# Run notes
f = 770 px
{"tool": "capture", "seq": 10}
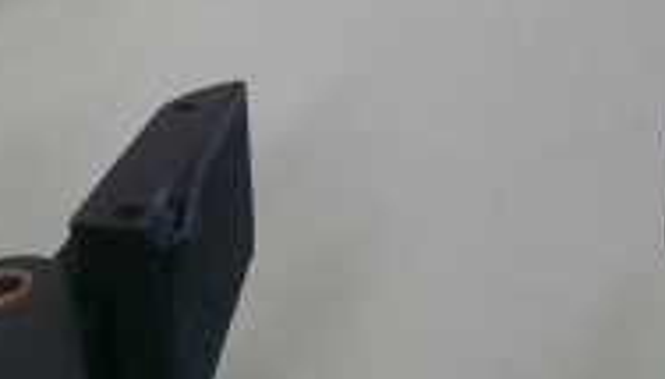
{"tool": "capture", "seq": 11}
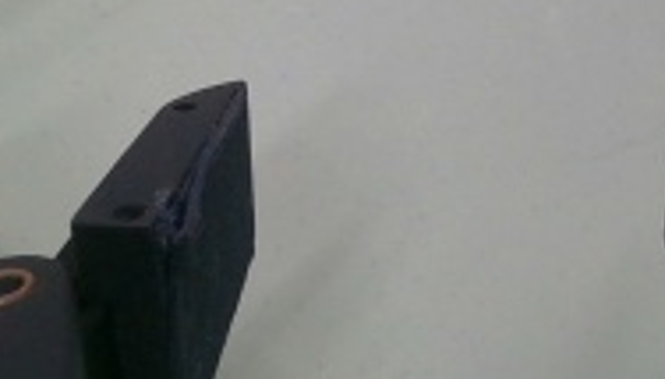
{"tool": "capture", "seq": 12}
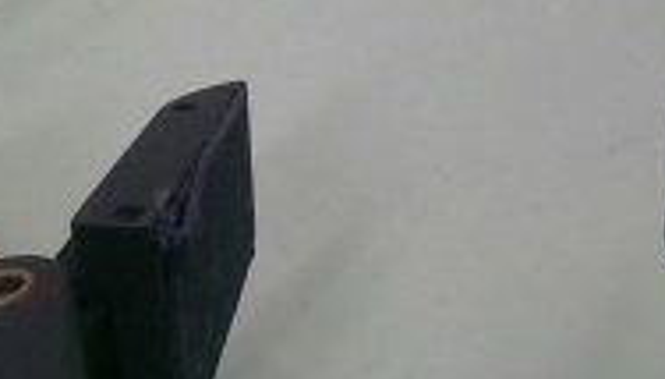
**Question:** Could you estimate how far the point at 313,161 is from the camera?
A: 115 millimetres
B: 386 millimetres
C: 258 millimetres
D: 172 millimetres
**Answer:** D

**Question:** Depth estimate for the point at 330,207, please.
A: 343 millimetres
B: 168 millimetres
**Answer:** B

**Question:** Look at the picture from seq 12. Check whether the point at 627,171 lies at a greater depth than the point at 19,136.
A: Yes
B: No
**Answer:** A

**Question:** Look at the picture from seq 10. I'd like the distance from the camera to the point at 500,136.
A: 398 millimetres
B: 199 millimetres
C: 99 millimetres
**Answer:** B

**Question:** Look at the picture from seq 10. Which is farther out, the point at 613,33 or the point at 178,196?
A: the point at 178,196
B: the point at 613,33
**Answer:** B

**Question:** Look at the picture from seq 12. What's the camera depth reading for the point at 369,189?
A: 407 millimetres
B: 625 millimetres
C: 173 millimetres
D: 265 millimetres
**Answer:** C

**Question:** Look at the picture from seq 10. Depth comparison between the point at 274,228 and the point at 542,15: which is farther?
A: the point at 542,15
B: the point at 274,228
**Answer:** A

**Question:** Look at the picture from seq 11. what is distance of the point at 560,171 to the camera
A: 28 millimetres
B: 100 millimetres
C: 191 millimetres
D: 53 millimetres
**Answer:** C

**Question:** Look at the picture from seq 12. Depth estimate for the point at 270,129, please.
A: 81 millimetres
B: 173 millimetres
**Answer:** B

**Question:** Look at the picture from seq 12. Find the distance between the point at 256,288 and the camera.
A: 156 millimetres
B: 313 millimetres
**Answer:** A

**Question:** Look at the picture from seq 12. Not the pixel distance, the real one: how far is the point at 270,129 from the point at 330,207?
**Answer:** 22 millimetres.

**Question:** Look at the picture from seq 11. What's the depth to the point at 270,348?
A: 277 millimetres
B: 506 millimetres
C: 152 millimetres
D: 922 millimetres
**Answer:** C

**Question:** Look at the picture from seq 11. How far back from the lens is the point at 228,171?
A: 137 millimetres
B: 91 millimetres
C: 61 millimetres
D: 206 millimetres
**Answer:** B

